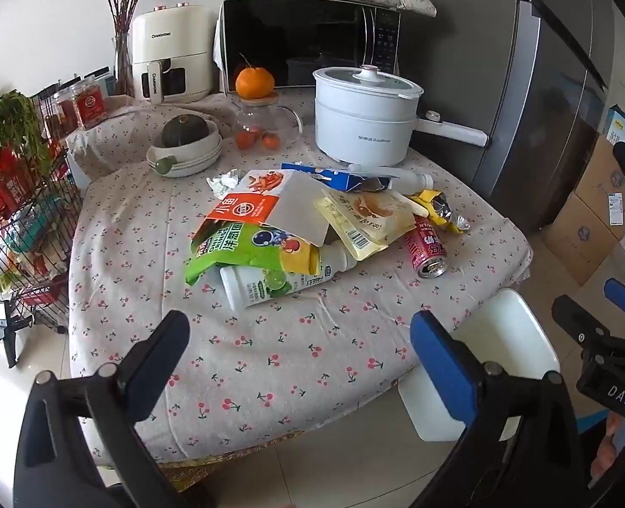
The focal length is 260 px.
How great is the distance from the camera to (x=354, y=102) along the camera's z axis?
0.41 m

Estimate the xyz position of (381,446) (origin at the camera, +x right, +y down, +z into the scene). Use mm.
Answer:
(149, 404, 431)

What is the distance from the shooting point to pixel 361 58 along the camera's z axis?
530 millimetres

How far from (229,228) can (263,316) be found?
111mm

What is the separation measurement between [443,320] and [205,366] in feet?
0.92

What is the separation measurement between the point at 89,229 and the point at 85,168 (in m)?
0.32

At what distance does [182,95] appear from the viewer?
1.758ft

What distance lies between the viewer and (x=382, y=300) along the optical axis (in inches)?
12.50

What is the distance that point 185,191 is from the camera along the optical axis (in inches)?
17.38

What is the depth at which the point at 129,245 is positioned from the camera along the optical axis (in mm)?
340

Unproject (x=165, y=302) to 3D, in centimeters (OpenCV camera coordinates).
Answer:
(-17.8, 6.2, 28.3)

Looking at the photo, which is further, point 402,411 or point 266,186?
point 402,411

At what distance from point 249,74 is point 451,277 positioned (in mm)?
508

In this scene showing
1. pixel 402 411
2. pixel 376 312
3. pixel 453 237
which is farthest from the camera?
pixel 402 411

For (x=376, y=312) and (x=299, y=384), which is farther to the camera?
(x=376, y=312)

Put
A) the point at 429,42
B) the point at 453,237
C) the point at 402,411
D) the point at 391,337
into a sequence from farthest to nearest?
the point at 429,42 → the point at 402,411 → the point at 453,237 → the point at 391,337

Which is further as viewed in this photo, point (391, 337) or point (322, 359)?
point (391, 337)

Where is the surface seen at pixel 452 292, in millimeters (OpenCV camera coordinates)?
(193, 55, 324)

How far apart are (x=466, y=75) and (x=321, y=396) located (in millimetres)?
785

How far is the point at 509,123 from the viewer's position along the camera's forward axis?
1.433ft

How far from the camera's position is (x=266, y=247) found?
0.889 ft

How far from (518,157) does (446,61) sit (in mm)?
344

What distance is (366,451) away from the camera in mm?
425
